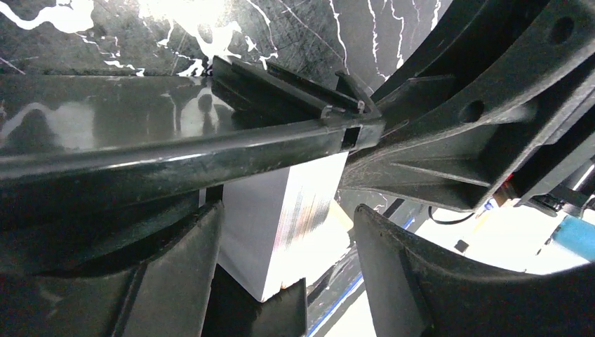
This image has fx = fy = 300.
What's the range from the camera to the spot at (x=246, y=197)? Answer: Approximately 12.8 centimeters
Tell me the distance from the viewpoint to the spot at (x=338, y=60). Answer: Approximately 18.0 centimeters
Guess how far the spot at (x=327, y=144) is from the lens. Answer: Approximately 9.0 centimeters
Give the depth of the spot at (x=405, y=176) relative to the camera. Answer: Approximately 15.4 centimeters
